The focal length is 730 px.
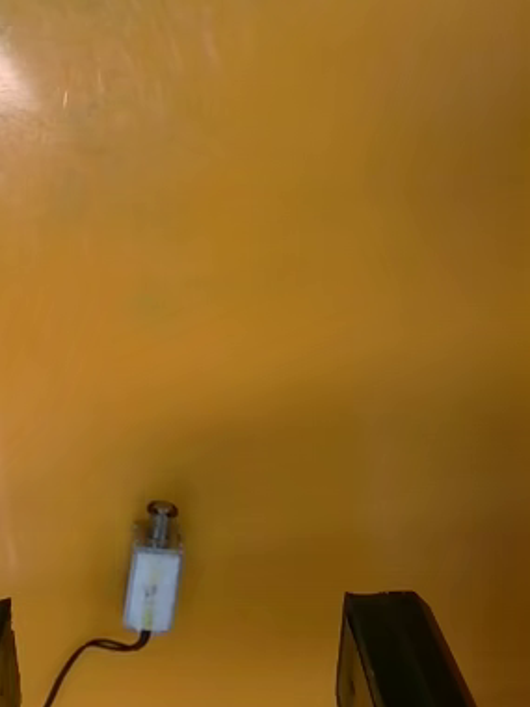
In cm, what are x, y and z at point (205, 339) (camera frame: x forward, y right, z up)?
(15.2, -1.3, 0.3)

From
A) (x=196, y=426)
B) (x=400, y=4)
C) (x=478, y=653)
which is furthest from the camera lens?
(x=478, y=653)

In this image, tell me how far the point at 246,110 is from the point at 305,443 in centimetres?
7.2

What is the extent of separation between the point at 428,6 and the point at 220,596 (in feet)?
0.440

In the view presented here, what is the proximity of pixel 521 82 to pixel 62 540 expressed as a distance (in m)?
0.136

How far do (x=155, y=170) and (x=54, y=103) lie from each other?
0.90 inches

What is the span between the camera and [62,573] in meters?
0.166

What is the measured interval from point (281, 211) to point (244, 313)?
22 mm

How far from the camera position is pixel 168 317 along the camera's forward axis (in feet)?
0.489

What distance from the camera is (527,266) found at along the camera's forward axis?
159 millimetres

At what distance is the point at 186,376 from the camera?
0.506 ft

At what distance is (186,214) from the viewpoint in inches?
5.60

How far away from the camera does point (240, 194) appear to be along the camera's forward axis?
14.3cm

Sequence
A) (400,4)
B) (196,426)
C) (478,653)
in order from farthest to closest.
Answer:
(478,653), (196,426), (400,4)

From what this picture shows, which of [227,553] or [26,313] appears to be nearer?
[26,313]

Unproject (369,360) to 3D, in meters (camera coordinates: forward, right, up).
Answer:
(0.160, 0.022, -0.001)

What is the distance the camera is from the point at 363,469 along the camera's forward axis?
0.169m

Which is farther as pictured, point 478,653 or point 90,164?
point 478,653

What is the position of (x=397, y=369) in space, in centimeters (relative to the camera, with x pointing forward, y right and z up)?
(16.2, 2.8, -0.3)

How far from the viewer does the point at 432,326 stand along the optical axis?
0.160 metres

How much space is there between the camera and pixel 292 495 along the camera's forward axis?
0.169 metres
